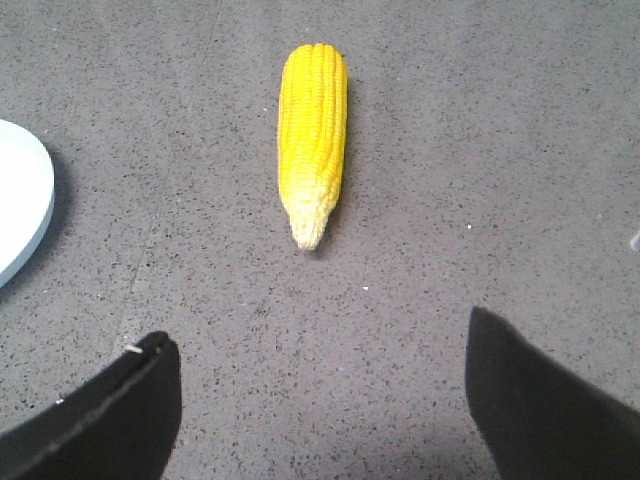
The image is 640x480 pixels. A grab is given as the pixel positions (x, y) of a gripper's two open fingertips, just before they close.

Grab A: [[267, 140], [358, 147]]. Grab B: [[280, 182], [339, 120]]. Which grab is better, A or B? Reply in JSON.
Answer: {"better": "A", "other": "too_narrow"}

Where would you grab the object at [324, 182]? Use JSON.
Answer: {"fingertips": [[264, 149], [359, 151]]}

